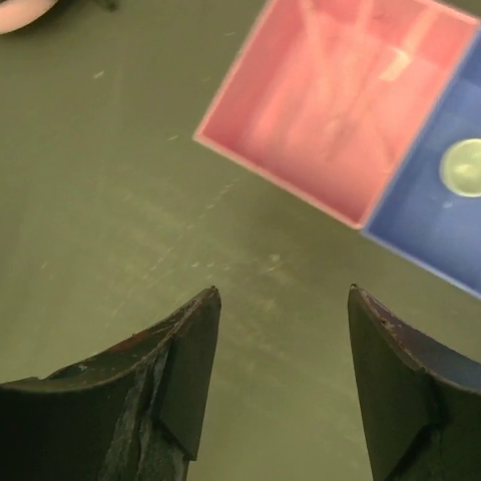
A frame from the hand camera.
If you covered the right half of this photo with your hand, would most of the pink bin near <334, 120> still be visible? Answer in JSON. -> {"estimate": "no"}
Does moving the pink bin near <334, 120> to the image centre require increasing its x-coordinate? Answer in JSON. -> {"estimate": "no"}
